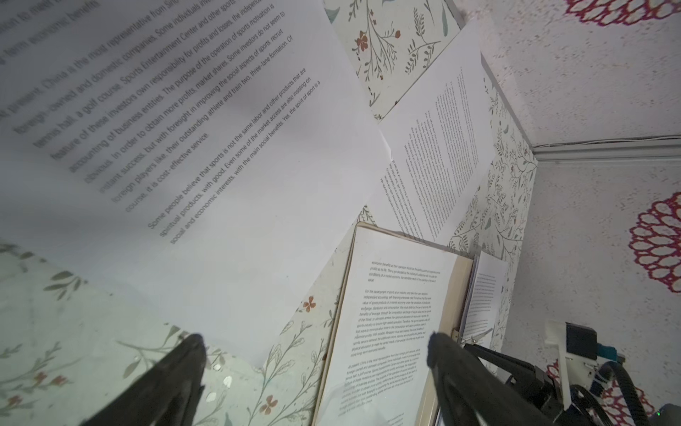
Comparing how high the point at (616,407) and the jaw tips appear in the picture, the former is lower.
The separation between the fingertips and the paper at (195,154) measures 11.4 cm.
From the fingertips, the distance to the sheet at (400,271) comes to 20.1 cm.
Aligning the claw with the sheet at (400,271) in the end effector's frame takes 9.4 cm right and 9.2 cm down.
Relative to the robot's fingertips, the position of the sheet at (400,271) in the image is higher.
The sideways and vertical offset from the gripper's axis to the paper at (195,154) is 6.9 cm left and 5.4 cm up.
